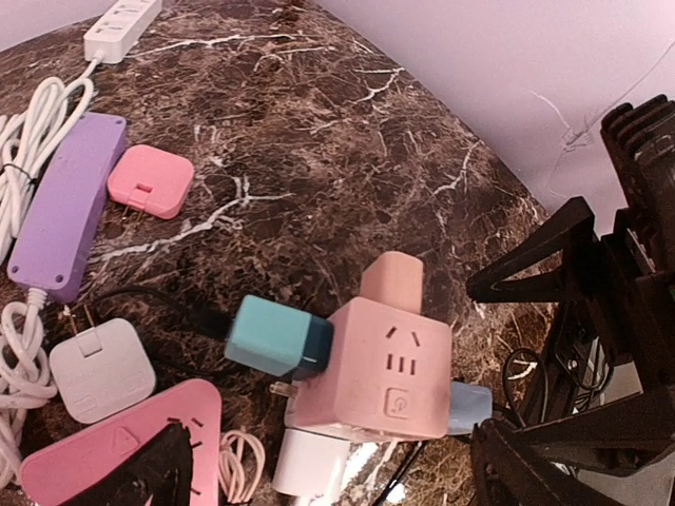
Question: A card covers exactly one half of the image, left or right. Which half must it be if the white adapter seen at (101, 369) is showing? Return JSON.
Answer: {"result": "right"}

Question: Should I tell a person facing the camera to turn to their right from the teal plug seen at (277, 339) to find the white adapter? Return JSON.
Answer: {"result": "yes"}

